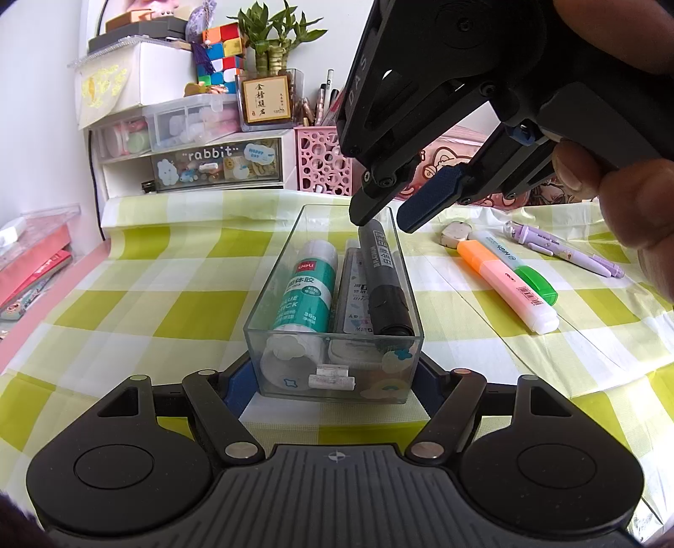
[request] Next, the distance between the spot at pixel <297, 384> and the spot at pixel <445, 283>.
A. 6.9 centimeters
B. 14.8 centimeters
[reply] B
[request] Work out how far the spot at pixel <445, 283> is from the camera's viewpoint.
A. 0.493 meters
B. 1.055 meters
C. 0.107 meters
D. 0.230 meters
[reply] D
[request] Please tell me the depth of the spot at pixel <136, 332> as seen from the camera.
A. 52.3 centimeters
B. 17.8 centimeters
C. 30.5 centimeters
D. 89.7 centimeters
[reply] B
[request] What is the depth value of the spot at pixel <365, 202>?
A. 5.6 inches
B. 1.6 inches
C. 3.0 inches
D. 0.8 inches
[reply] A
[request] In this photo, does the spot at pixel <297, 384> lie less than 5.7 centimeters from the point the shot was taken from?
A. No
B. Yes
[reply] A
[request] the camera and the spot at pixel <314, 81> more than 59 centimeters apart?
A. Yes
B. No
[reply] B
